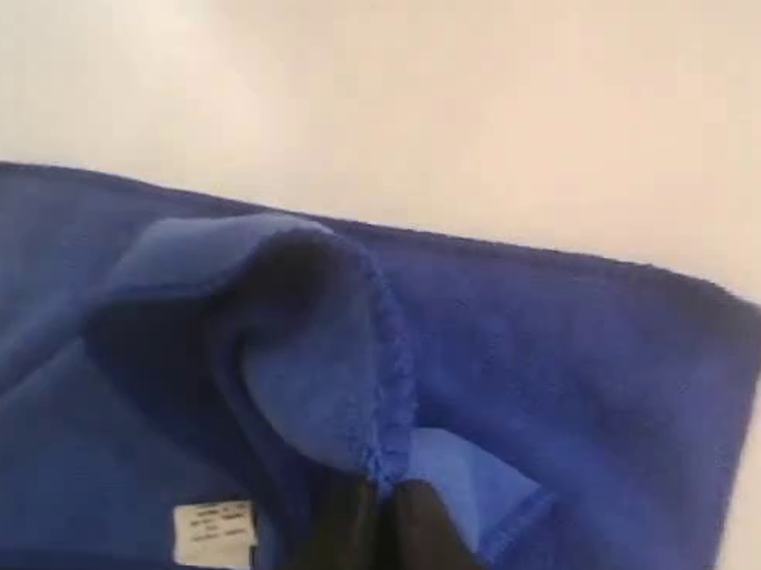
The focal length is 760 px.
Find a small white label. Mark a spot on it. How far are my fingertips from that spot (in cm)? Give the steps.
Where the fingertips would meet: pixel (377, 539), depth ≈ 12.0 cm
Small white label: pixel (214, 530), depth ≈ 22.8 cm
Forward = object depth - fingertip depth = 22.8 - 12.0 = 10.8 cm
Right of the fingertips ≈ -4.9 cm
Down from the fingertips ≈ 2.6 cm
Total distance = √(forward² + right² + down²) = √(10.8² + (-4.9)² + 2.6²) = 12.1 cm
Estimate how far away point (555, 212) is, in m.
0.231
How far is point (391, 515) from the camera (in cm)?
10.2
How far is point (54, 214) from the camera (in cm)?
28.3
